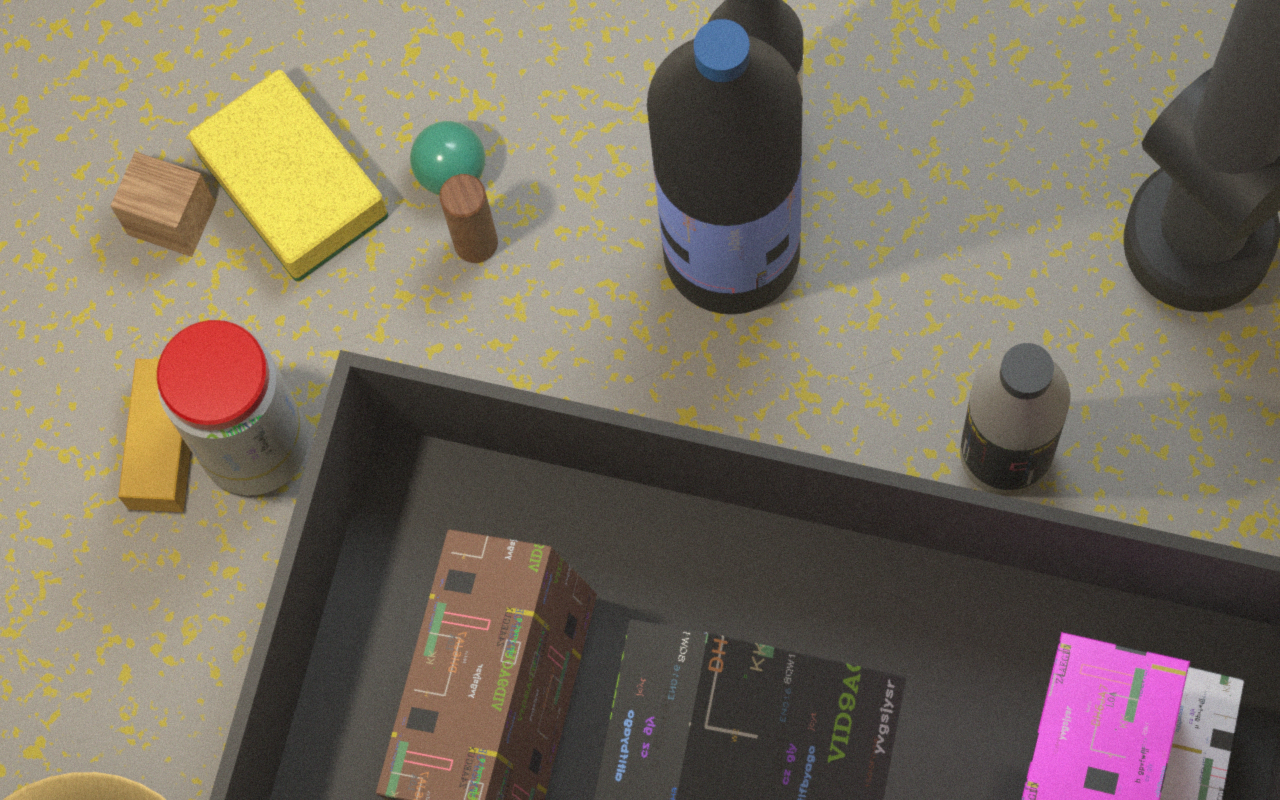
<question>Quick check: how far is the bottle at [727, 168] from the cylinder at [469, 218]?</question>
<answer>About 23 cm, straight-line.</answer>
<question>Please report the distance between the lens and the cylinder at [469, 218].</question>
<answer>About 179 cm from the camera.</answer>
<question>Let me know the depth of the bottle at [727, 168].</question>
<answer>The camera is 162 cm from the bottle at [727, 168].</answer>
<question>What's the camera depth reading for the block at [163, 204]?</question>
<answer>Roughly 183 cm from the viewpoint.</answer>
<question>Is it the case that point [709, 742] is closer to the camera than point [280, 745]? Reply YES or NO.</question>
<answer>YES</answer>
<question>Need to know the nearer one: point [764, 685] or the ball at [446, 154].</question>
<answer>Point [764, 685] is nearer.</answer>
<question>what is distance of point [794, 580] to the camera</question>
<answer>Roughly 179 cm.</answer>
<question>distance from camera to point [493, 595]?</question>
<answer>169 cm.</answer>
